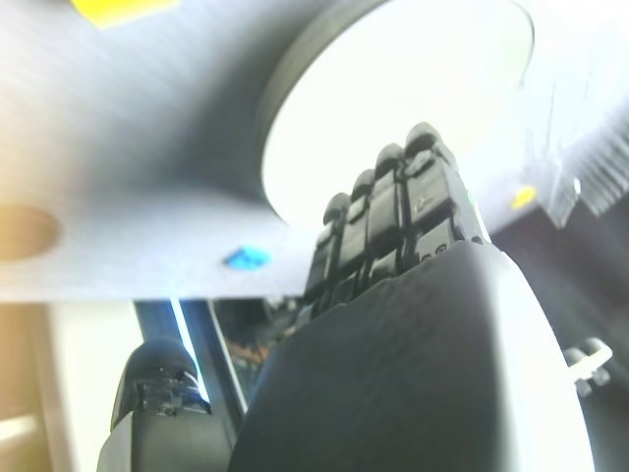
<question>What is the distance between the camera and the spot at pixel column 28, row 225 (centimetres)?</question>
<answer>17.9 cm.</answer>
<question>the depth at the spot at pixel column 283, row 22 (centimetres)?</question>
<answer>14.9 cm.</answer>
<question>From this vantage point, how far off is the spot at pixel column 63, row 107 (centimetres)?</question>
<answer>13.6 cm.</answer>
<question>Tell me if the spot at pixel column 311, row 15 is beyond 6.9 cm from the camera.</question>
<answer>Yes.</answer>
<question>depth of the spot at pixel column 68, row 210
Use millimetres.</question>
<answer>184 mm.</answer>
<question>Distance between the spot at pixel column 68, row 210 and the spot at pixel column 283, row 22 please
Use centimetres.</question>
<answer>15.8 cm.</answer>
